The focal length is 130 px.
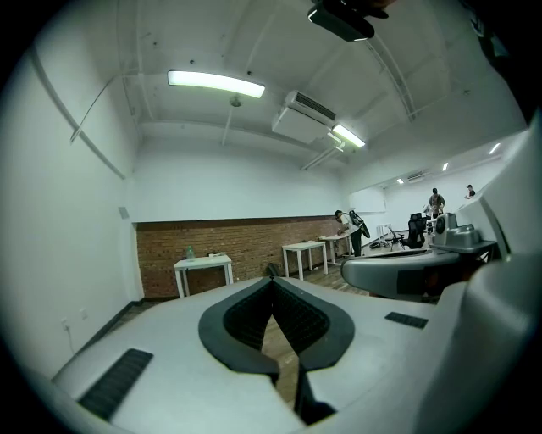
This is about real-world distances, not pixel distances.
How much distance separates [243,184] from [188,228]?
4.486 feet

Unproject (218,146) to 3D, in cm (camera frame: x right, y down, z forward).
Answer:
(-114.9, -149.6, 243.6)

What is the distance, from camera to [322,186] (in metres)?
3.774

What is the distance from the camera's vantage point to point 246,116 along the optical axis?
2116 mm

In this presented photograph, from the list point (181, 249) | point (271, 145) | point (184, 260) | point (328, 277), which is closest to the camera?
point (184, 260)

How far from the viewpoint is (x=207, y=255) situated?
84.52 inches

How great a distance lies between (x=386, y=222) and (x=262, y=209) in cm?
684.0

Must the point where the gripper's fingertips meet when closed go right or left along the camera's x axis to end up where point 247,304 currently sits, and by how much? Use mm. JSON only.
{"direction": "left", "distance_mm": 23}

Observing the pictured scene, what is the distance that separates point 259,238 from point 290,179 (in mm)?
1678

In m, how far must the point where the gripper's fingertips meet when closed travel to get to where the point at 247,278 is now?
2.668

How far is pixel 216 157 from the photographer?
93.86 inches

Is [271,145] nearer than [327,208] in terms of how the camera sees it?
Yes

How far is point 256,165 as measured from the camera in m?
2.794

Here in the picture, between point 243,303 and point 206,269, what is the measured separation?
251.7 cm

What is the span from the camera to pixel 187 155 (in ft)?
6.925

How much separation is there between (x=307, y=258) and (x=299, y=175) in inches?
88.33

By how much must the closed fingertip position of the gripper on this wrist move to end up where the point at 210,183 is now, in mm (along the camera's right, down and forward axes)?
(-1171, -670, 2153)

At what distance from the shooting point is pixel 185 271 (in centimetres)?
188.2

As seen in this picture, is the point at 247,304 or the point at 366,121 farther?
the point at 366,121

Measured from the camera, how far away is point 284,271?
281.9 cm

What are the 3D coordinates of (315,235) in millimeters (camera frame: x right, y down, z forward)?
(1228, 543, 3473)

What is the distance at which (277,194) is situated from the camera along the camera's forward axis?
115.36 inches

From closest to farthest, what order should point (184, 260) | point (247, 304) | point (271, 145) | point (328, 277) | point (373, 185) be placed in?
point (247, 304)
point (184, 260)
point (328, 277)
point (271, 145)
point (373, 185)

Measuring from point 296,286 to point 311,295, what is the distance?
1.8 cm

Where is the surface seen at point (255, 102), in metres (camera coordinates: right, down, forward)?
(-0.291, -2.020, 1.827)

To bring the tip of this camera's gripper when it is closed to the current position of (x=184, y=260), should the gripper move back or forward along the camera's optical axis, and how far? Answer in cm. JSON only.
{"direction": "forward", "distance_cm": 166.6}

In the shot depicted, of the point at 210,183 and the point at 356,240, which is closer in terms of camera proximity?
the point at 210,183
